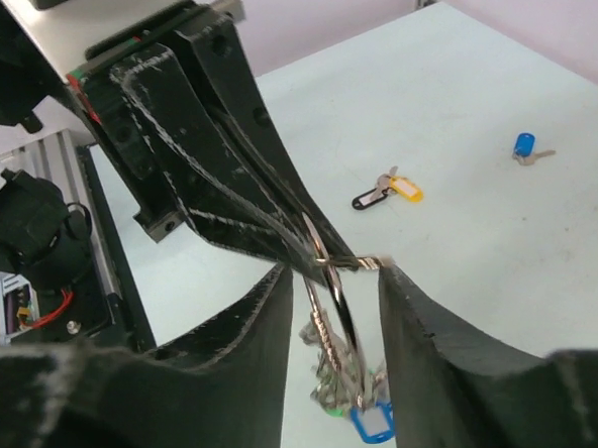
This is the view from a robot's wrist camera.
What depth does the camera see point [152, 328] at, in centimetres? around 49.2 centimetres
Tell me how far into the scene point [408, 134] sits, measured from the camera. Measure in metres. around 0.610 metres
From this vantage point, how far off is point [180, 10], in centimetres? around 17.5 centimetres
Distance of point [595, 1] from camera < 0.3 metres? no
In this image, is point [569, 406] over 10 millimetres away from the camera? yes
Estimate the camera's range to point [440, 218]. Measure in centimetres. around 51.2 centimetres
